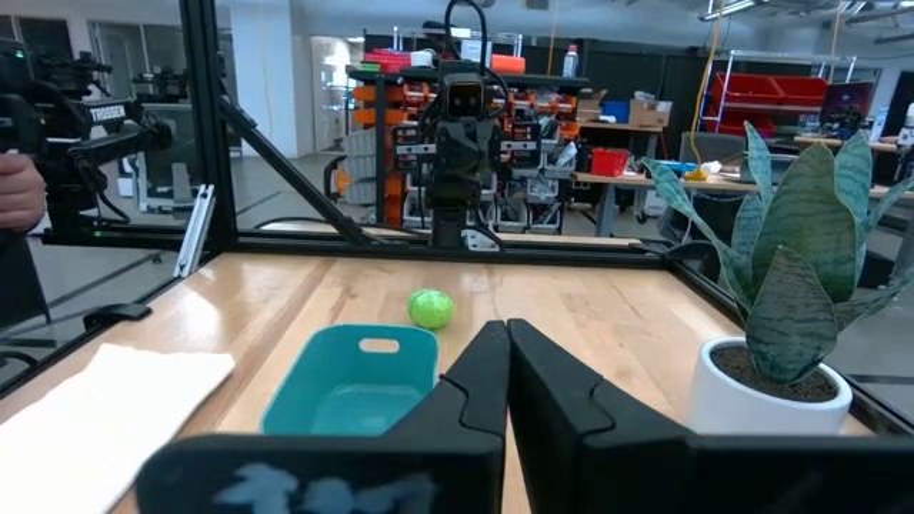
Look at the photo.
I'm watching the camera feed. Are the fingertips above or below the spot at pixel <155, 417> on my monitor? above
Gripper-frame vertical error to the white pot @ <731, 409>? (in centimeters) down: 15.6
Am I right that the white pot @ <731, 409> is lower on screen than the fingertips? yes
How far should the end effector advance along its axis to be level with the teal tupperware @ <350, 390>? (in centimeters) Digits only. 22.4
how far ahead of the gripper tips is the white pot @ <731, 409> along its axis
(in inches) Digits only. 6.6
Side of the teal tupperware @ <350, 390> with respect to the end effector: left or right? left
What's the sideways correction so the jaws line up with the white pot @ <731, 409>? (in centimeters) right: 17.6
